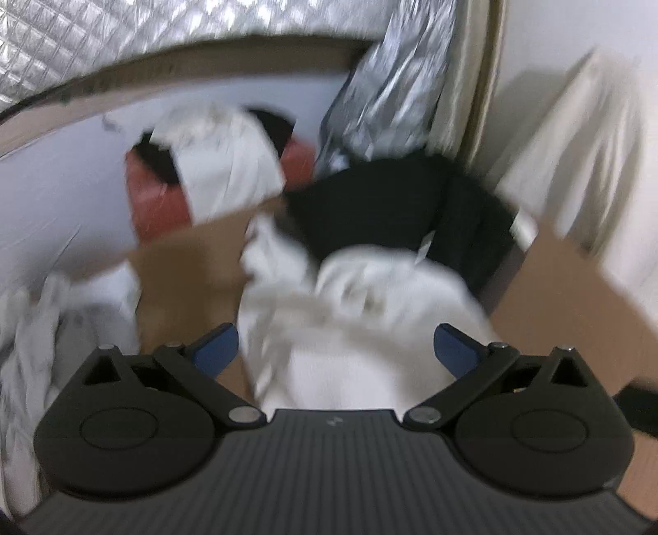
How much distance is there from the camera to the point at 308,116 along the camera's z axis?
946 mm

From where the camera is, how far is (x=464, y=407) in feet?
0.21

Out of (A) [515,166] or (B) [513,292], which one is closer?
(B) [513,292]

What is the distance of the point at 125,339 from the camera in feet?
1.26

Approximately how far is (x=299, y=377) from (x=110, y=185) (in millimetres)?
805

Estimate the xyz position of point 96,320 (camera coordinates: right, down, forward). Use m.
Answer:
(-0.367, 0.076, 0.371)

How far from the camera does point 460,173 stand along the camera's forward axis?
0.51 m

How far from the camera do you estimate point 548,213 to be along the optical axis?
2.674 feet

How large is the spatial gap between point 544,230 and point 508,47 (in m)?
0.91

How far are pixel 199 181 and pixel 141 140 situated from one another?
23.8cm

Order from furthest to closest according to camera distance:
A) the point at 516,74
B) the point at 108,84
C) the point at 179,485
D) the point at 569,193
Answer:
the point at 516,74
the point at 569,193
the point at 108,84
the point at 179,485

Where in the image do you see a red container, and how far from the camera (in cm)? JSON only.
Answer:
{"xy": [158, 197], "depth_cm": 57.1}

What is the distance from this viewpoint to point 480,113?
3.387ft

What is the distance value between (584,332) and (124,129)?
3.819 feet

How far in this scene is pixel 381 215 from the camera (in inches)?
17.54

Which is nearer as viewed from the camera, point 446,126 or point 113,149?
point 113,149

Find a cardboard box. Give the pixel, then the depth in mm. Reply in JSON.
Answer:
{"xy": [185, 272], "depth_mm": 491}

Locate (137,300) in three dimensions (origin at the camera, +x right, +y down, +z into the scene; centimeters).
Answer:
(-32.8, 5.0, 44.0)

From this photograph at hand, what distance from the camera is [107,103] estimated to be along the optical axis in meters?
0.53
